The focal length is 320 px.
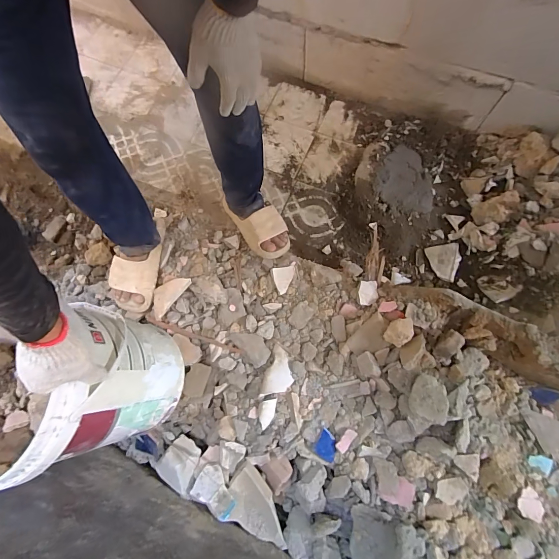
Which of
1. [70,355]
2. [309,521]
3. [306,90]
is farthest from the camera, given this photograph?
[306,90]

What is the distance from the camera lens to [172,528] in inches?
24.63

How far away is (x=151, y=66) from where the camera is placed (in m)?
1.18

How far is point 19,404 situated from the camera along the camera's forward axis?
1.672 ft

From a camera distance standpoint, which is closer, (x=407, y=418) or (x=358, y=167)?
(x=407, y=418)

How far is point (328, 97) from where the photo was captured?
3.597 feet

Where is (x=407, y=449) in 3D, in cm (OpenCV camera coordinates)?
(30.2, 40.2, 76.8)

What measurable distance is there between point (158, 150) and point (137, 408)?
802 mm

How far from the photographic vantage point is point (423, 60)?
0.87 metres

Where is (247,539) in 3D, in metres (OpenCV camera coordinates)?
(-0.070, 0.578, 0.719)

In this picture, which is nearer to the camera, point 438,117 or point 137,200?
point 137,200

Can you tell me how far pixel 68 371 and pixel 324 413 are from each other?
571 millimetres

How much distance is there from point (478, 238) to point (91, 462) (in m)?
1.11

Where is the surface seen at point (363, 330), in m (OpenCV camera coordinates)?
(0.201, 0.123, 0.771)

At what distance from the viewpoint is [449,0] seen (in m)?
0.74

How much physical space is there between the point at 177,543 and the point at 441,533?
1.881 feet

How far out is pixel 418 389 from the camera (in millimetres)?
704

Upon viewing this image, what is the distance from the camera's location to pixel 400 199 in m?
0.97

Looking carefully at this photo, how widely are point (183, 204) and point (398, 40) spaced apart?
74.3 cm

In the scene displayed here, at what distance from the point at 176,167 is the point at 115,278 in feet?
1.38

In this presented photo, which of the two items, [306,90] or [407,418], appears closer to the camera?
[407,418]

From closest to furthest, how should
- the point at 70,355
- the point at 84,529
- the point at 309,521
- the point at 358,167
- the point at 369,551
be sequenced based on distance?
1. the point at 70,355
2. the point at 84,529
3. the point at 369,551
4. the point at 309,521
5. the point at 358,167

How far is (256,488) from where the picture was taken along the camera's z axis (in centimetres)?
76.9
